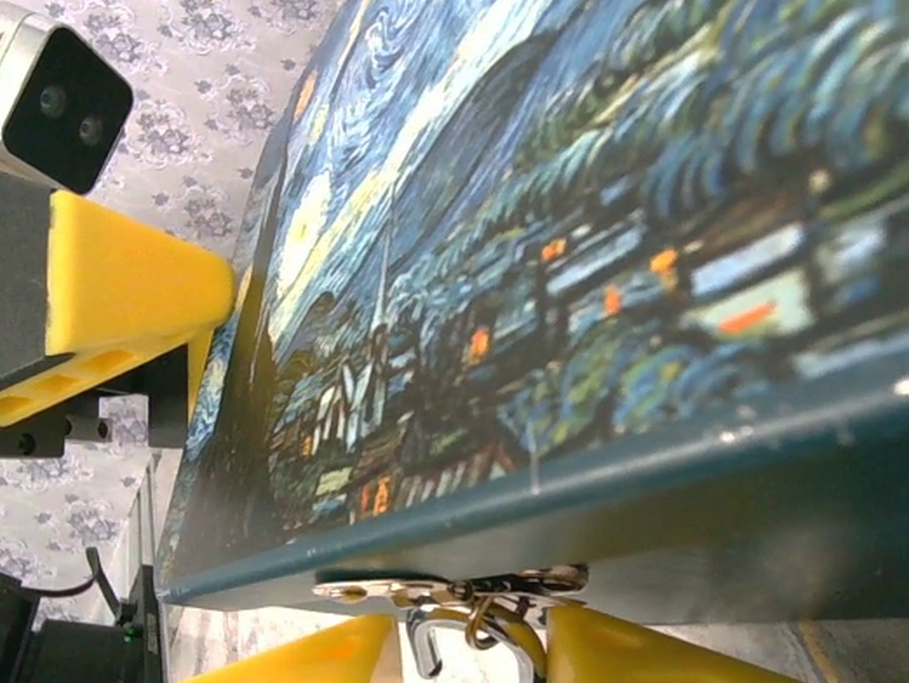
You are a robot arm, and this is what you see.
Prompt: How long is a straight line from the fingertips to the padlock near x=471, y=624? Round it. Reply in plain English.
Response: The straight-line distance between the gripper tips and the padlock near x=471, y=624 is 1cm.

